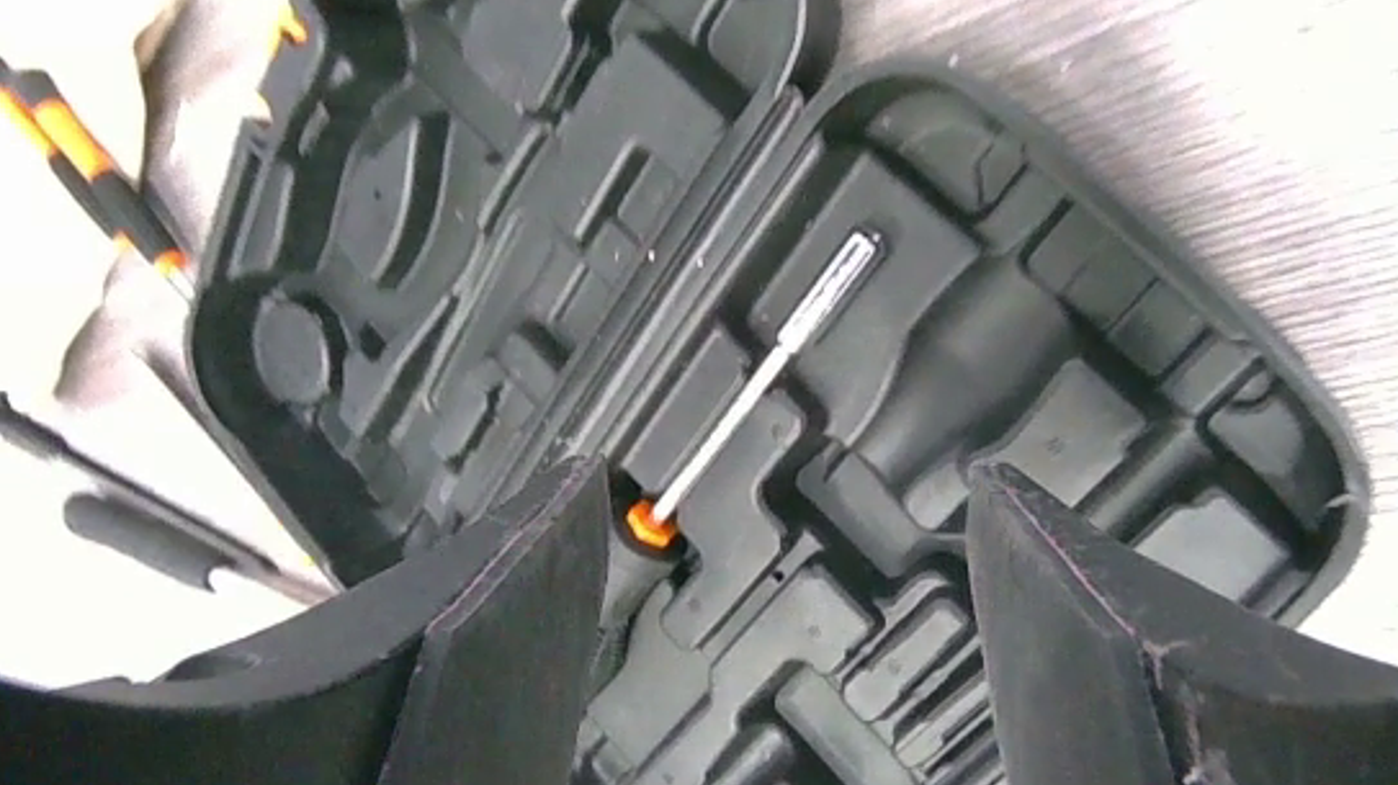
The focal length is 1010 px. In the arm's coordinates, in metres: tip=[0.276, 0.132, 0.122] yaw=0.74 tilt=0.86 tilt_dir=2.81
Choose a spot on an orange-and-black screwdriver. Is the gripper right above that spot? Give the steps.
Orange-and-black screwdriver: at (27, 99)
Going straight down, the gripper lands at: (994, 388)
Gap right in the image ≈ -0.382 m
Gap up in the image ≈ 0.085 m
Image right, in the arm's axes = (cos(yaw), sin(yaw)) = (cos(0.74), sin(0.74)) = (0.738, 0.674)
Image up, in the arm's axes = (-sin(yaw), cos(yaw)) = (-0.674, 0.738)
Move = gap right × image right + gap up × image up = -0.382 × (0.738, 0.674) + 0.085 × (-0.674, 0.738) = (-0.339, -0.195) m
Goal = tip + move = (0.276, 0.132) + (-0.339, -0.195) = (-0.063, -0.063) m
Length of the move = √((-0.339)² + (-0.195)²) = 0.391 m
Lined up (within 0.02 m)? 0.391 ≥ 0.02, so no
